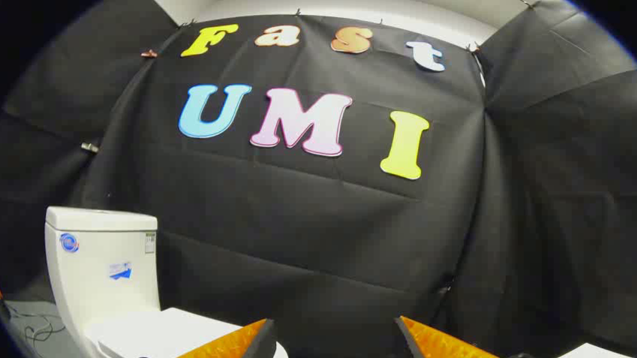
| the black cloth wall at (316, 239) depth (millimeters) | 787 |
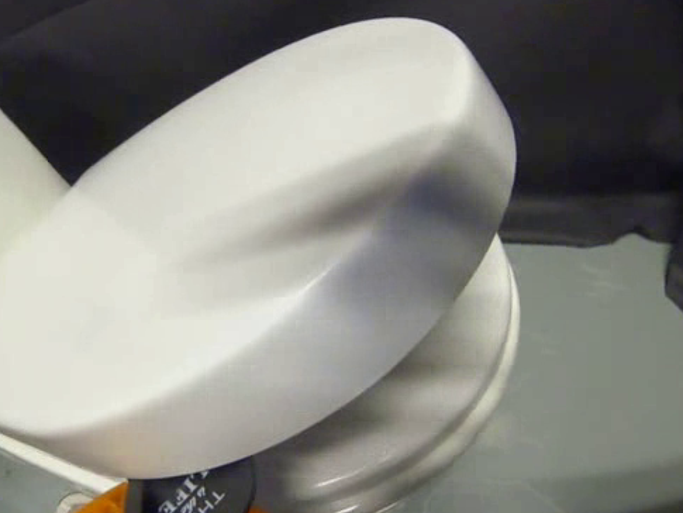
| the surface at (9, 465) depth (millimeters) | 596 |
